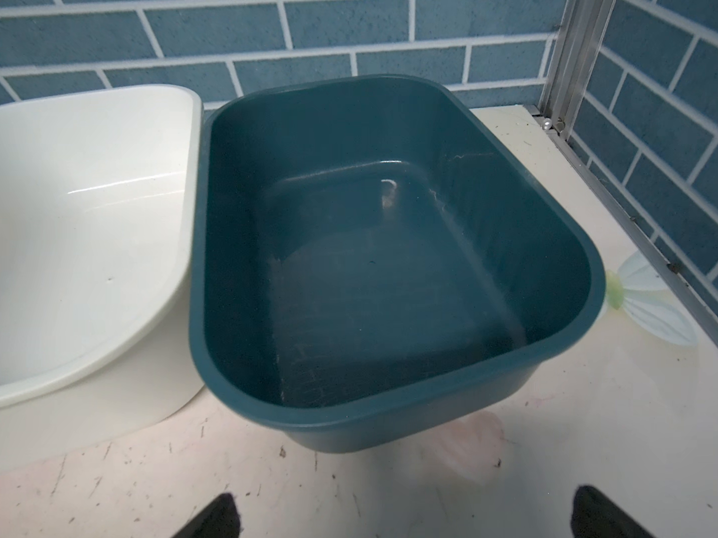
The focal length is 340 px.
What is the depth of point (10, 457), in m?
0.147
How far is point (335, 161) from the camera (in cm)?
28.5
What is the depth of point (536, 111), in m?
0.408
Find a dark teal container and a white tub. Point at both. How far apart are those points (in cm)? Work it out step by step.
Dark teal container: at (398, 273), depth: about 22.6 cm
White tub: at (55, 186), depth: about 25.9 cm
Gap in the image plane: about 27.2 cm
Depth gap = 25.9 - 22.6 = 3.3 cm
Distance = sqrt(gap in the image plane^2 + depth gap^2) = sqrt(27.2^2 + 3.3^2) = 27.4 cm
